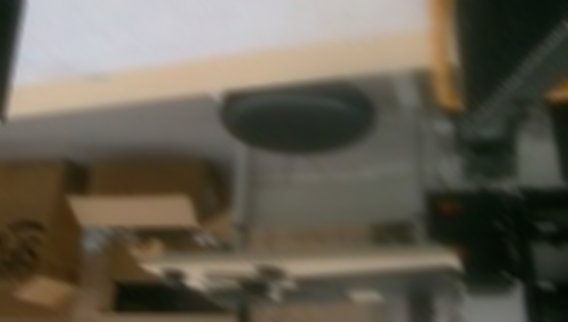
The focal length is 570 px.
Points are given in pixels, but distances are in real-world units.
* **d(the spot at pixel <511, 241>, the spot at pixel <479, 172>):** 1.22 metres
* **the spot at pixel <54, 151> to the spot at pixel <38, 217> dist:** 0.29 metres
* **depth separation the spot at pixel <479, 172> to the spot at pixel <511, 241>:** 1.06 metres
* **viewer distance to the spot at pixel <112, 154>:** 2.48 metres
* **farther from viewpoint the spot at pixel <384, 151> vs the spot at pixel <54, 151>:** the spot at pixel <54, 151>
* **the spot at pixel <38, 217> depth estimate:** 2.48 metres
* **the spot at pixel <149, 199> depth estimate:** 2.35 metres
